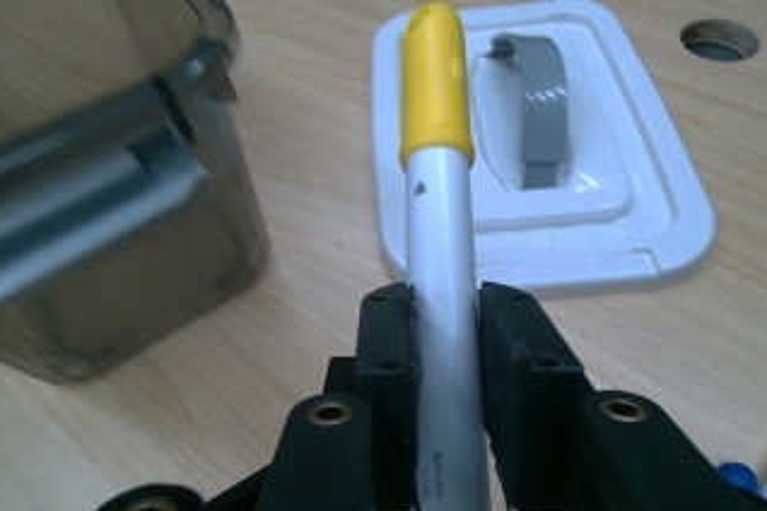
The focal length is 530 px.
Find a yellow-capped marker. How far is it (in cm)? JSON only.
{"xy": [437, 121], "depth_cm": 13.1}
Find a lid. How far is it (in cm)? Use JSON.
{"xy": [594, 210], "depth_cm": 26.8}
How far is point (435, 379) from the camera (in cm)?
9.2
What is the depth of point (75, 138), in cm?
14.8
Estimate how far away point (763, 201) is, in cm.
27.6
